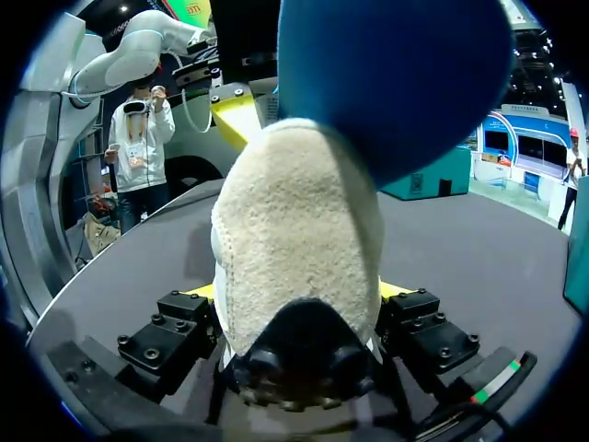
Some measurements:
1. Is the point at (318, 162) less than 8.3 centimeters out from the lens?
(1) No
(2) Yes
2
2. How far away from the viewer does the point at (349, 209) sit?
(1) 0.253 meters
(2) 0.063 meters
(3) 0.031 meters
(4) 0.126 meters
2
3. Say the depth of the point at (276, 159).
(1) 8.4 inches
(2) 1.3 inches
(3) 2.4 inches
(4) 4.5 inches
3
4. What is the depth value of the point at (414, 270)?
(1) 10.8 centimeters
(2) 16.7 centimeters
2
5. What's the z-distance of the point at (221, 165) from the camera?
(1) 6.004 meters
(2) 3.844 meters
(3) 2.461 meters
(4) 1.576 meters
3
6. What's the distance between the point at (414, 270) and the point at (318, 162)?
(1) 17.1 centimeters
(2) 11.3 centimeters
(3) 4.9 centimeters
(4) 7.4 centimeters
1
